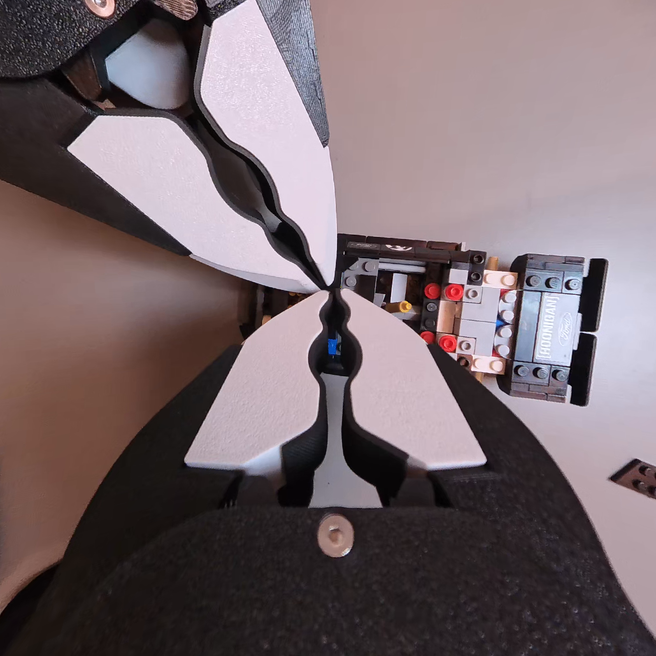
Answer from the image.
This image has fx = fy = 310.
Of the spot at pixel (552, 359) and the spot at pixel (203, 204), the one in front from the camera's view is the spot at pixel (203, 204).
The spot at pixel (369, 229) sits 6.7 in from the camera.
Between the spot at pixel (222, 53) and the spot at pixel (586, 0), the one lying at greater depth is the spot at pixel (586, 0).
